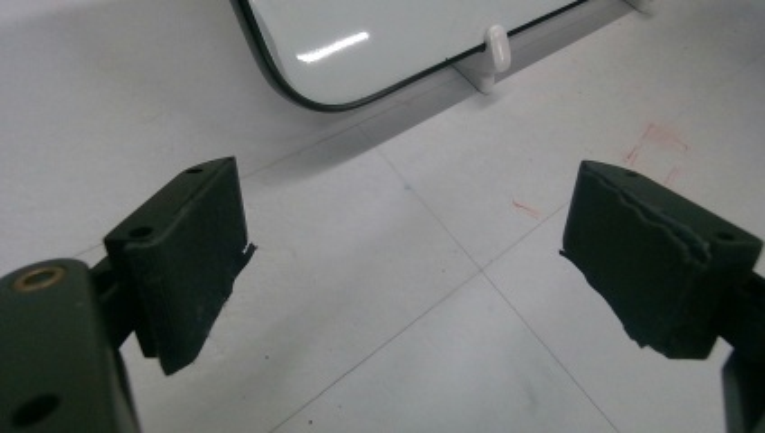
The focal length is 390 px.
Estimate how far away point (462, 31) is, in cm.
18.9
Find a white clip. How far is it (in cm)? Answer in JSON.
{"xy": [488, 64], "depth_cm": 20.4}
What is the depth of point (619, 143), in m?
0.220
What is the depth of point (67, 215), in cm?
15.3
